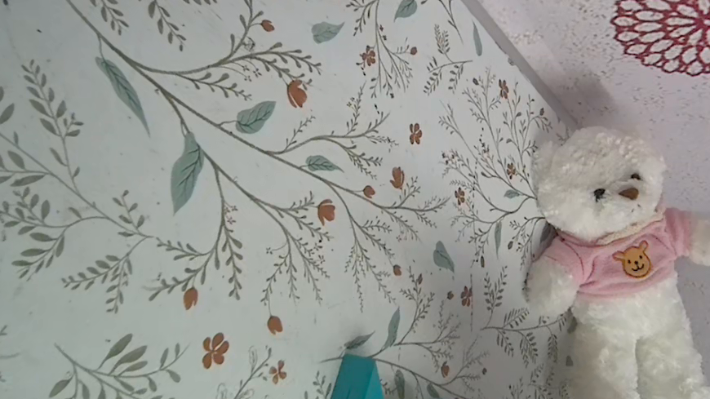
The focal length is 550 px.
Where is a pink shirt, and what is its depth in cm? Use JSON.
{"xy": [617, 266], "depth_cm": 55.2}
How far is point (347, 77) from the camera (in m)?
0.39
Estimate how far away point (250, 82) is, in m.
0.33
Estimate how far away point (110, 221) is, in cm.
26.6
